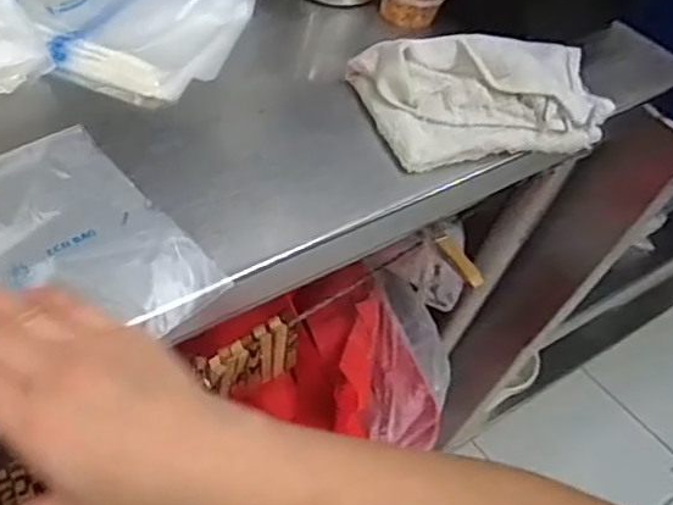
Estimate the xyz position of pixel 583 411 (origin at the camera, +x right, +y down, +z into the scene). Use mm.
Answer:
(451, 301, 1485)

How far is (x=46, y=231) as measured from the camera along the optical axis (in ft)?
1.12

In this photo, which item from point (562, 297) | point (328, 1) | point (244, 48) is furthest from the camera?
point (562, 297)

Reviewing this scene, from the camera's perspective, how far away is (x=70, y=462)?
0.27 metres

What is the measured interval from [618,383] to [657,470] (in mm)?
269

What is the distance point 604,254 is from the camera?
2.483 ft

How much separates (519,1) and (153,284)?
360 mm

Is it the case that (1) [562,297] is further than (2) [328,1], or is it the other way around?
(1) [562,297]

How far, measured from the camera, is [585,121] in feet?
1.60

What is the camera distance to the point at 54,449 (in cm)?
26.8

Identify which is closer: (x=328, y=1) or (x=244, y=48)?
(x=328, y=1)

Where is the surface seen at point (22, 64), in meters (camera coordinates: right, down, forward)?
(-0.205, -0.123, 0.408)

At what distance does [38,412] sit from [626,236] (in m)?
0.60

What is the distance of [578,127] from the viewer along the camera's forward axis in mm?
487

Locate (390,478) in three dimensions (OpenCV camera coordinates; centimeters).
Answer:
(2.0, 9.8, 31.7)

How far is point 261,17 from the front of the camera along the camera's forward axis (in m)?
0.63

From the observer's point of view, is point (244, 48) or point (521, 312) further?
point (521, 312)

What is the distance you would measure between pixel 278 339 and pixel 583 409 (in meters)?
1.11

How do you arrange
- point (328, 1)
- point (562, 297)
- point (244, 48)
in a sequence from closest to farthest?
point (328, 1) < point (244, 48) < point (562, 297)

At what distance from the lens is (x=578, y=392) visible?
1485 millimetres

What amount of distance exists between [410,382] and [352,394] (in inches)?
3.47

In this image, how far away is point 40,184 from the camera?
359 mm

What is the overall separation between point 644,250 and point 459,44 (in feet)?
2.06
